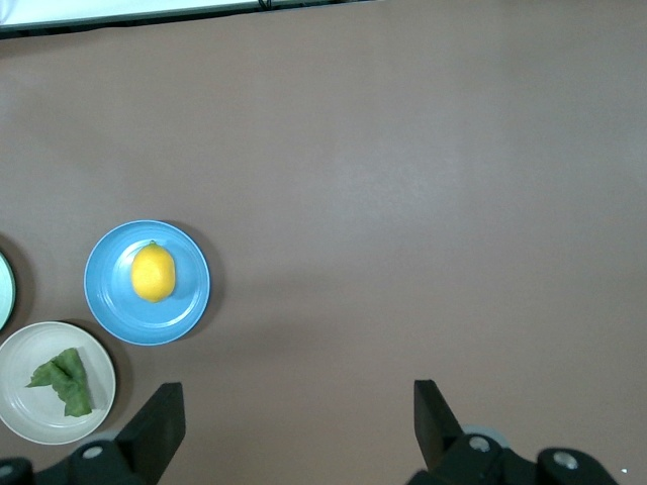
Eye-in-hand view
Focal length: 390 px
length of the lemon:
0.09 m
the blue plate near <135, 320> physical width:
0.20 m
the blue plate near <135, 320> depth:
0.63 m
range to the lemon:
0.57 m
